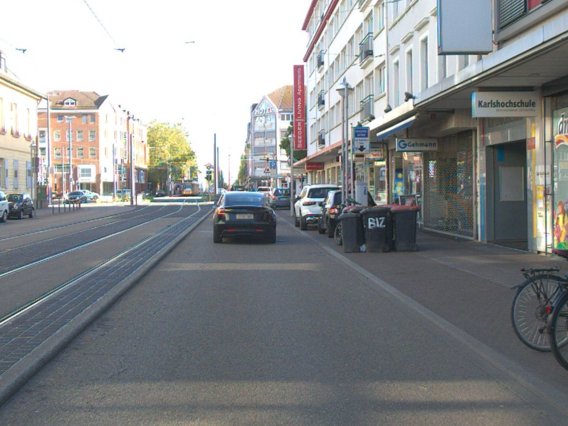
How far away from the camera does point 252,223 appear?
71.7ft

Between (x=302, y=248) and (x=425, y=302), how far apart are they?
974 centimetres

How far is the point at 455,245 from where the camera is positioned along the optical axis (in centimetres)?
1961

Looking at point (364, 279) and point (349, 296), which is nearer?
point (349, 296)

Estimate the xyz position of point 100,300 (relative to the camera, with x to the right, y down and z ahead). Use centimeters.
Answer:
(-240, 109, 1019)

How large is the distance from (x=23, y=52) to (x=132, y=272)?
12983mm

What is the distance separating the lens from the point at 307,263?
1645 cm

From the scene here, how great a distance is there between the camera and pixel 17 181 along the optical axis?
5729 cm

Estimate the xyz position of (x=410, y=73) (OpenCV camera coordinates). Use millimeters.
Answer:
(4875, -5130, 30061)

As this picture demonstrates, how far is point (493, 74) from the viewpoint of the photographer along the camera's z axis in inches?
597

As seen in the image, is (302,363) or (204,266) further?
(204,266)

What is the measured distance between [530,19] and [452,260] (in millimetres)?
5325

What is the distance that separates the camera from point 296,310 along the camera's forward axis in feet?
32.9

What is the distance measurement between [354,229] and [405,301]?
8397mm

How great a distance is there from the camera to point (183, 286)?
40.8 feet

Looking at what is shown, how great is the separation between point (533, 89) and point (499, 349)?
10.2 meters

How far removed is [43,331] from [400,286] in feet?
20.3

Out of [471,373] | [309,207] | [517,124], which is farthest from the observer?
[309,207]

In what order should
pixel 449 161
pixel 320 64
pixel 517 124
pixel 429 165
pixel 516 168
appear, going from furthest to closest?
pixel 320 64, pixel 429 165, pixel 449 161, pixel 516 168, pixel 517 124

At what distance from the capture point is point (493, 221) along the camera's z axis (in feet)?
67.2

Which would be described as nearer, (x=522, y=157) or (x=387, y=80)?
(x=522, y=157)

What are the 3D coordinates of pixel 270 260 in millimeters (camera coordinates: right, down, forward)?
(-301, 990, 17196)

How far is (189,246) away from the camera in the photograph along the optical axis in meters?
20.8
